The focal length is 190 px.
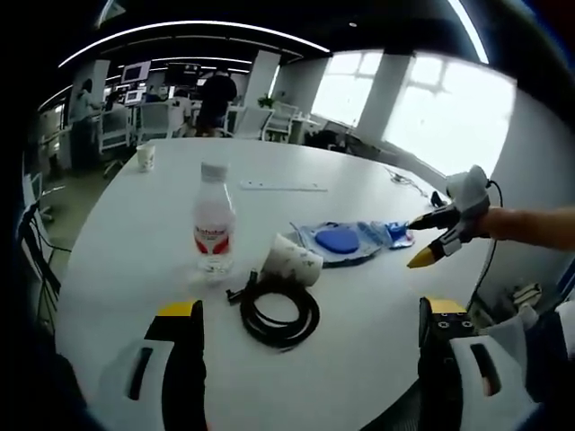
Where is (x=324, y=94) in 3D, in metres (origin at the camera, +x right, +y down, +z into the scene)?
(0.464, -2.925, 3.681)

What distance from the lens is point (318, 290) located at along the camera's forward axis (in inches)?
11.90

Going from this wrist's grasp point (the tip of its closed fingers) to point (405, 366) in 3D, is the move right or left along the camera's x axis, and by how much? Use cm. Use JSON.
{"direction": "right", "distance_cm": 16.2}

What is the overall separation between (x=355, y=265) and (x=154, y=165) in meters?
0.694

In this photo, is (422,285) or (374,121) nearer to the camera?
(422,285)

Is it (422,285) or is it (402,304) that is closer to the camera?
(402,304)

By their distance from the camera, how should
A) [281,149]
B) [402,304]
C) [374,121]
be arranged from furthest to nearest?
[374,121]
[281,149]
[402,304]

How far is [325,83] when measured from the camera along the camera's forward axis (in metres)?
3.595

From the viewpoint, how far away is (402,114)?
225.8 cm

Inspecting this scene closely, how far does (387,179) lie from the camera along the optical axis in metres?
1.100

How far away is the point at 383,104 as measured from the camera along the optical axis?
2.482 m

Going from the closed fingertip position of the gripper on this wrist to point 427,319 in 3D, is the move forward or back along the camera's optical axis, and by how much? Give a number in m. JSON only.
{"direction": "back", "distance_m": 0.048}

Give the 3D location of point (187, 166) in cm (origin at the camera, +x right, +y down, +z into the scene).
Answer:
(-39.7, -18.5, 53.6)

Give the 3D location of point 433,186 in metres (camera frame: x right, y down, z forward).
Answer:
(1.643, -0.447, 1.998)

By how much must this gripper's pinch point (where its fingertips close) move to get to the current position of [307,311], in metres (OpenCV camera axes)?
(0.007, 0.080, 0.132)

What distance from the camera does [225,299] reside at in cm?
24.0

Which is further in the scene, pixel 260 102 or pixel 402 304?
pixel 260 102

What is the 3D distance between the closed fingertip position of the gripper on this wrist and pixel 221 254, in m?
0.148

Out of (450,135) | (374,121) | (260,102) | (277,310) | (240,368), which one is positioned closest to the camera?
(240,368)

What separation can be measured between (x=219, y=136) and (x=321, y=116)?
255.1 centimetres

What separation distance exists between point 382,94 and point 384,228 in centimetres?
308.5

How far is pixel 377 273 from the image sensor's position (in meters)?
0.374

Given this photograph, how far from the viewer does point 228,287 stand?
25.8cm

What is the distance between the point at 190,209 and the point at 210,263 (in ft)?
0.676

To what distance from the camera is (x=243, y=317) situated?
0.216 m

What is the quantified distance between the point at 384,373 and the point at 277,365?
6.13 inches

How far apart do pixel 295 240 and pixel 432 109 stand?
278.6cm
